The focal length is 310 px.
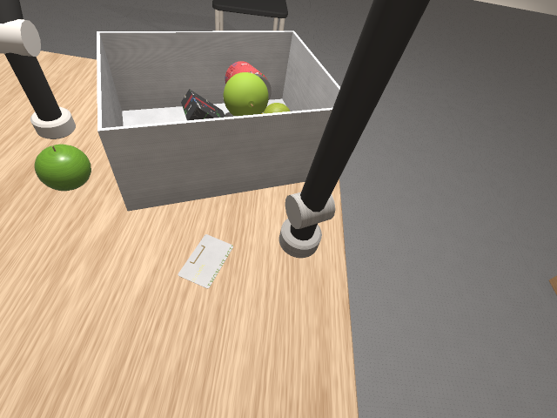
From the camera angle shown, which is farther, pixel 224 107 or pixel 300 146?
pixel 224 107

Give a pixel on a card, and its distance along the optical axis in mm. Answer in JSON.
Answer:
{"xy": [205, 261], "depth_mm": 504}

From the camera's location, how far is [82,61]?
0.822 meters

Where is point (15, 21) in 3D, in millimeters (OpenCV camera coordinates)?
(-410, -292, 491)

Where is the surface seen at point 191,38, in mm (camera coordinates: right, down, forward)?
(-179, -348, 644)

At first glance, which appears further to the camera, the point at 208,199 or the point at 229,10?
the point at 229,10

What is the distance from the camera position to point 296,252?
51.7 centimetres

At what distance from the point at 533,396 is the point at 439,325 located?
0.358m

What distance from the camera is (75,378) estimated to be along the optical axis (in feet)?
1.255

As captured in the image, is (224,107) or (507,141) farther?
(507,141)

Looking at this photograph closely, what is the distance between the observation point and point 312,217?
45.5cm

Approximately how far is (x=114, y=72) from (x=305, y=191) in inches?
19.58

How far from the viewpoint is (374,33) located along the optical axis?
0.255 m

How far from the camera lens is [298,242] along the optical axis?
0.510 metres

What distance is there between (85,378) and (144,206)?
269mm

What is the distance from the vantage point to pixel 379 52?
0.262 meters

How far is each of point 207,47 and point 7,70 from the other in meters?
0.508

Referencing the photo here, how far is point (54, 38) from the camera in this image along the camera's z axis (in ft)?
7.174
